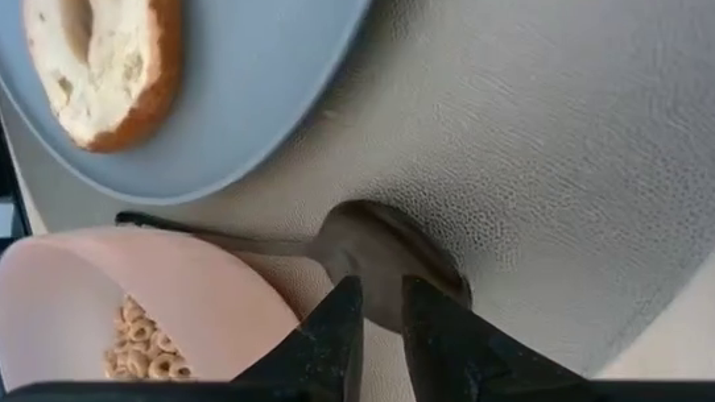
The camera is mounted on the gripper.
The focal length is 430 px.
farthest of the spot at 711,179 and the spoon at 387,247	The spoon at 387,247
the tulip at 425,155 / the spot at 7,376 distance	Not in the image
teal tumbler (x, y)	Not in frame
